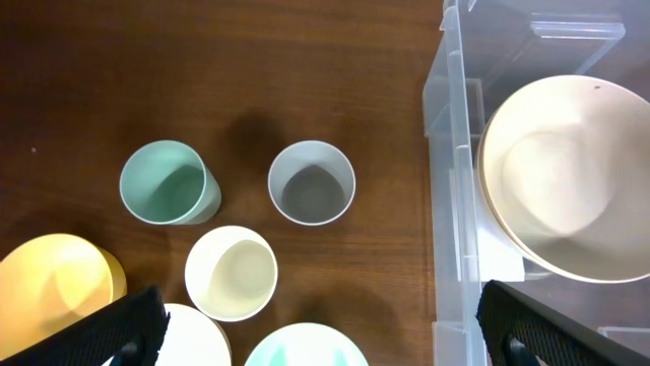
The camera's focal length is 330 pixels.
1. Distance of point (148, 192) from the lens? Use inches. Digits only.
12.8
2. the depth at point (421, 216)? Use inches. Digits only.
14.6
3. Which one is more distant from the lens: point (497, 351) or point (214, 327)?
point (214, 327)
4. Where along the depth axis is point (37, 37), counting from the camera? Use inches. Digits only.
16.8
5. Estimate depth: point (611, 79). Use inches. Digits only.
14.7
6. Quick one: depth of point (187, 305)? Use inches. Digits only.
13.7
